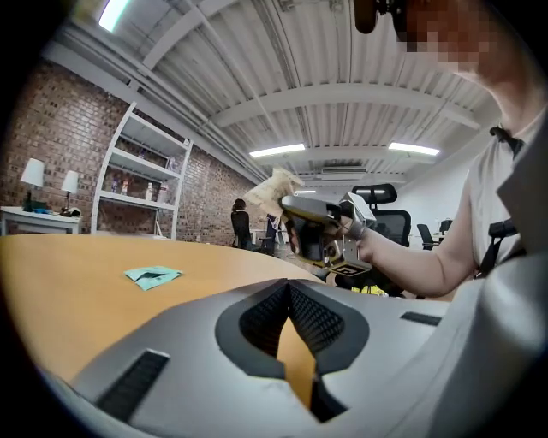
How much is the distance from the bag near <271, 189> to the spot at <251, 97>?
I'd say 8.2 feet.
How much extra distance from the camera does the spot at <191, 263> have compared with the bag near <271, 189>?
The spot at <191, 263> is 0.4 feet farther back.
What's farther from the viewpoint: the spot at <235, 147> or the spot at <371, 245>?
Looks like the spot at <235, 147>.
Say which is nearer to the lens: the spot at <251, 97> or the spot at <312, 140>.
The spot at <251, 97> is nearer the lens.
